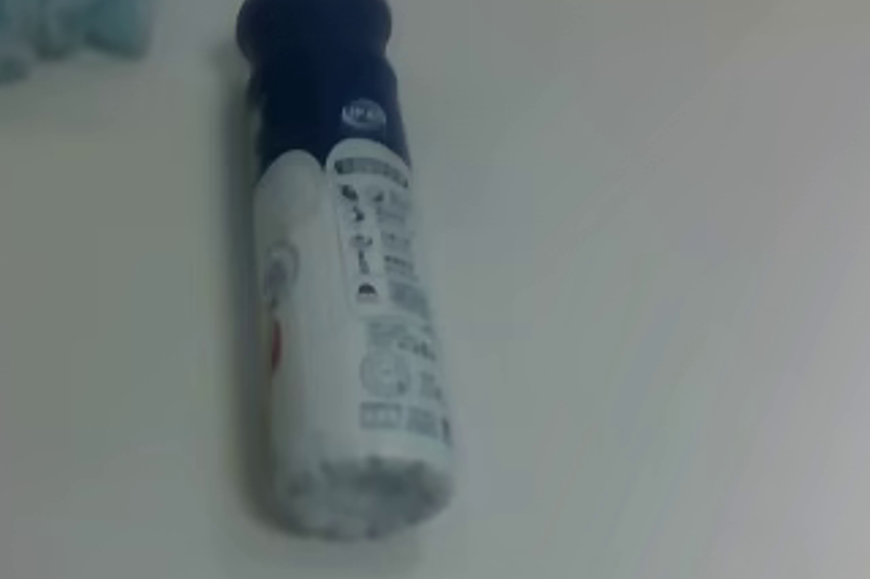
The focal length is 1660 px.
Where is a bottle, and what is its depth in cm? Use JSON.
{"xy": [362, 449], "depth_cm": 40.6}
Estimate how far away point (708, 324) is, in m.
0.484
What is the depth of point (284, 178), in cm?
45.5
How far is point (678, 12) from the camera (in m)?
0.546
